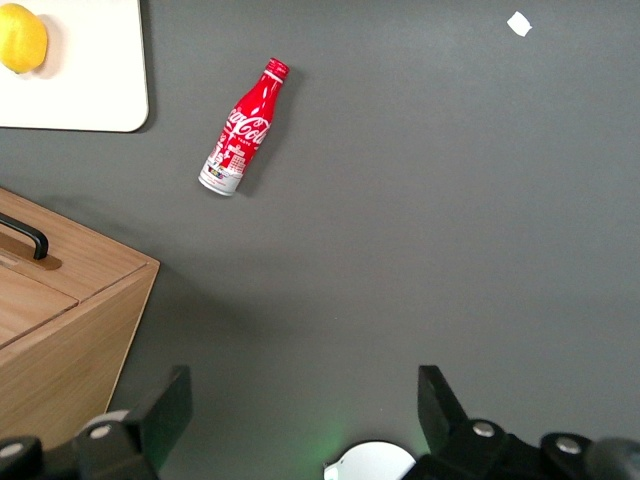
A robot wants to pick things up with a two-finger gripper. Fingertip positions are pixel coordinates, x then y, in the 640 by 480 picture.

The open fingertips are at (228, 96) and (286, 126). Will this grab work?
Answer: Yes

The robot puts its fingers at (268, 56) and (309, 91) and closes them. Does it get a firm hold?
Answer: No

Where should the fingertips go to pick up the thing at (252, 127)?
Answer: [[226, 114], [271, 142]]

